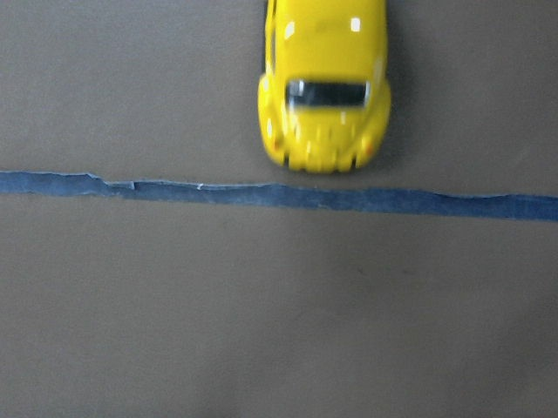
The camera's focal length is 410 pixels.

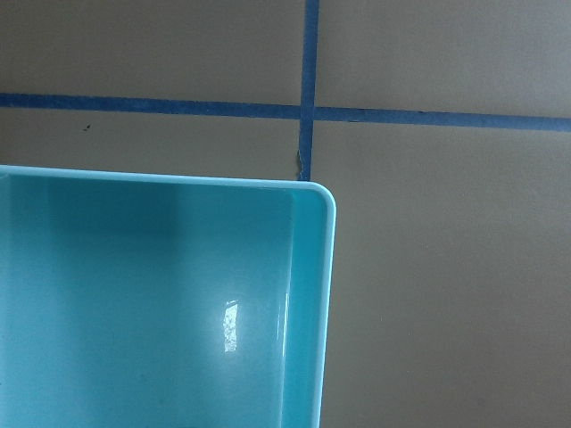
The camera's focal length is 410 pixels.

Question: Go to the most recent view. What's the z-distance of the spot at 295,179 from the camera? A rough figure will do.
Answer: approx. 13 inches

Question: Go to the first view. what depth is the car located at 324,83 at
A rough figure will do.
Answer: approx. 5 inches

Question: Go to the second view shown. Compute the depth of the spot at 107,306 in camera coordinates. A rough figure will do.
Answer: approx. 12 inches

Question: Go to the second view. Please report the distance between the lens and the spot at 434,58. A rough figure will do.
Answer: approx. 12 inches

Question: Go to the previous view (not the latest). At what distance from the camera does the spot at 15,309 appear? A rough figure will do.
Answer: approx. 6 inches

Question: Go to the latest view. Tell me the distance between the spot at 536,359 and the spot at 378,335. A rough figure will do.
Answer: approx. 6 inches

